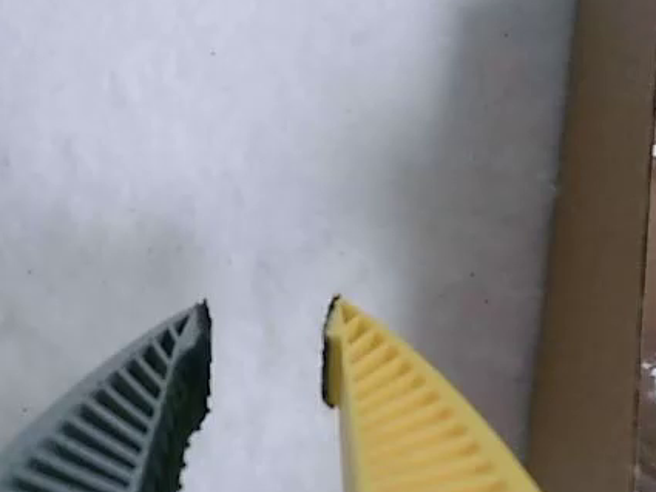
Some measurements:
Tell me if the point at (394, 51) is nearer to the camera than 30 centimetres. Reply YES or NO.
YES
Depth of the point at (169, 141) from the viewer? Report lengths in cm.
18 centimetres
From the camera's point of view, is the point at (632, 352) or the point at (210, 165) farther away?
the point at (210, 165)
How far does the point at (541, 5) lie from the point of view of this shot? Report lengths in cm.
20 centimetres
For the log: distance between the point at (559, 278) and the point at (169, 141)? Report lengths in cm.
10 centimetres
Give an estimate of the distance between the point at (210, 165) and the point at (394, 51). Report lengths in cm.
6 centimetres
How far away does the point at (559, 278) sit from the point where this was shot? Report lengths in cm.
17 centimetres
